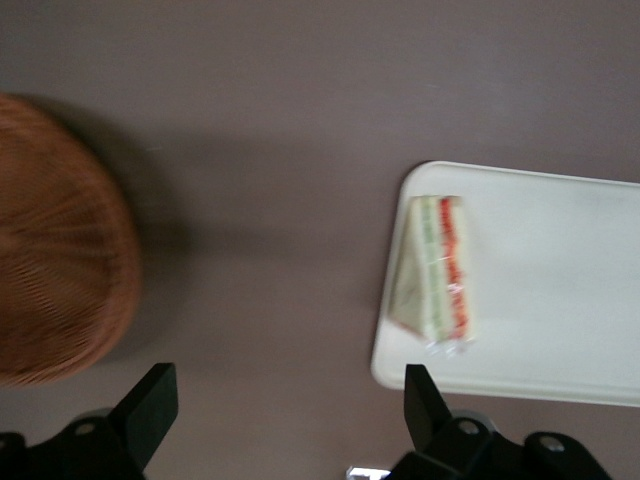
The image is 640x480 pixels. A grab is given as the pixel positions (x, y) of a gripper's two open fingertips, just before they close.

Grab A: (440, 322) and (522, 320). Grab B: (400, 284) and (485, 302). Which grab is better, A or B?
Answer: B

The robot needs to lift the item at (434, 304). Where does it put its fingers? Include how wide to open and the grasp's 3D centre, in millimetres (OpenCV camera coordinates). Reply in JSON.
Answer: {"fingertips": [[396, 324], [478, 325]], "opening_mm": 80, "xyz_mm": [111, 77, 373]}

